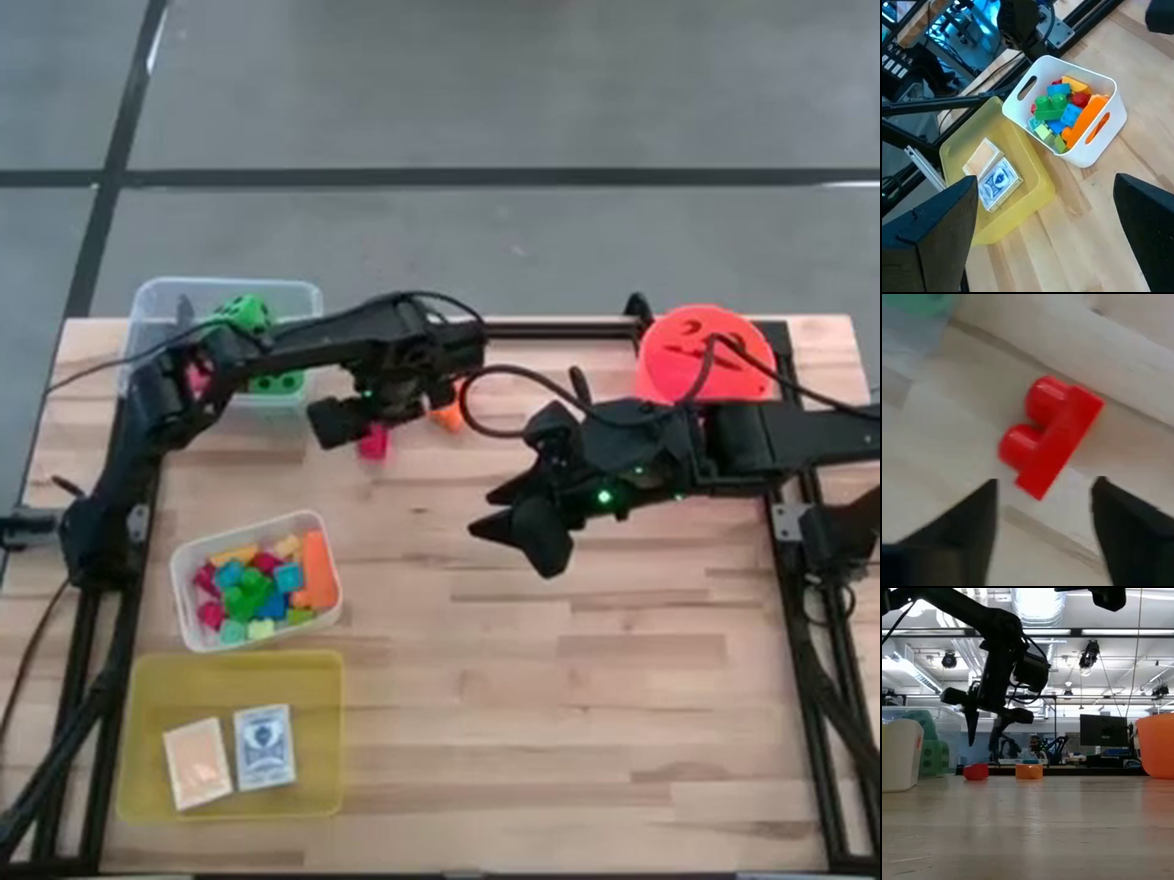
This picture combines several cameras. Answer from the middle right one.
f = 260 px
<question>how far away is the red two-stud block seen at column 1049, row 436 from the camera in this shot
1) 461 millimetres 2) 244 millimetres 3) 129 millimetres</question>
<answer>3</answer>
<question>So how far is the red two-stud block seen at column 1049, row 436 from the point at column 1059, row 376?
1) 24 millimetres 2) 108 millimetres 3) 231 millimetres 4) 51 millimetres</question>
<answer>4</answer>
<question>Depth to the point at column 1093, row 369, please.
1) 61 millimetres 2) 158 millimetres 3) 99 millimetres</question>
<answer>2</answer>
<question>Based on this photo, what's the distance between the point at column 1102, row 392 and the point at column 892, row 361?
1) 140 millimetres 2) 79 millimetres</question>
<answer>1</answer>
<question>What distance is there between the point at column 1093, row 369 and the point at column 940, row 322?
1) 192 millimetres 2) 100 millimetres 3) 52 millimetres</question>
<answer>2</answer>
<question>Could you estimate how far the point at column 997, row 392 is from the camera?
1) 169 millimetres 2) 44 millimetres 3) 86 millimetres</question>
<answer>1</answer>
